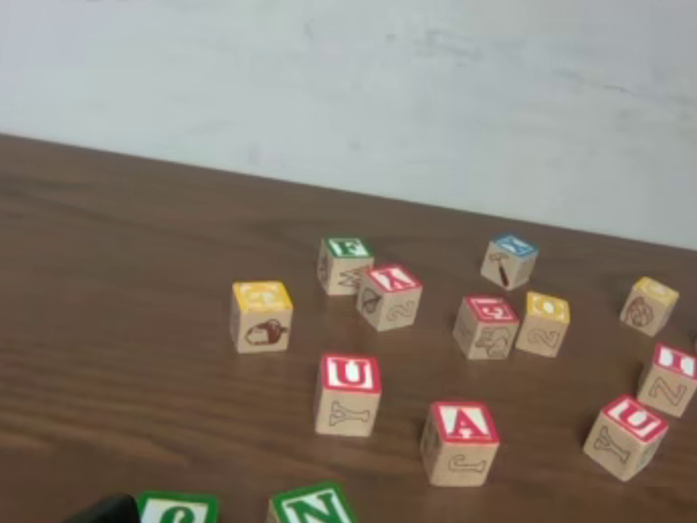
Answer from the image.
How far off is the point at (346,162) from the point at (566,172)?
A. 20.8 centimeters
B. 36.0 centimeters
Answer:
A. 20.8 centimeters
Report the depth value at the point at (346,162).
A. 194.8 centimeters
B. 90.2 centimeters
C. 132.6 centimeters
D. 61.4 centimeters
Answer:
D. 61.4 centimeters
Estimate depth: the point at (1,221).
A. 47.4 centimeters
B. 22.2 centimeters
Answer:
A. 47.4 centimeters
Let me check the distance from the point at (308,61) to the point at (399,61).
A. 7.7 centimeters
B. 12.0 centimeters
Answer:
A. 7.7 centimeters
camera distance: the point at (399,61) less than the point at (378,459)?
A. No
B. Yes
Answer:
A. No
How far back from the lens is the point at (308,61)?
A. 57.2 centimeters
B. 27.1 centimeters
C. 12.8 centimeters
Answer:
A. 57.2 centimeters
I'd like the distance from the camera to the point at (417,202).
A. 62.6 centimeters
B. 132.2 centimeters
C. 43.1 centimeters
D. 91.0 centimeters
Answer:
A. 62.6 centimeters
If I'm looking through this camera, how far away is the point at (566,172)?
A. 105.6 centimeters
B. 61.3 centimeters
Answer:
B. 61.3 centimeters
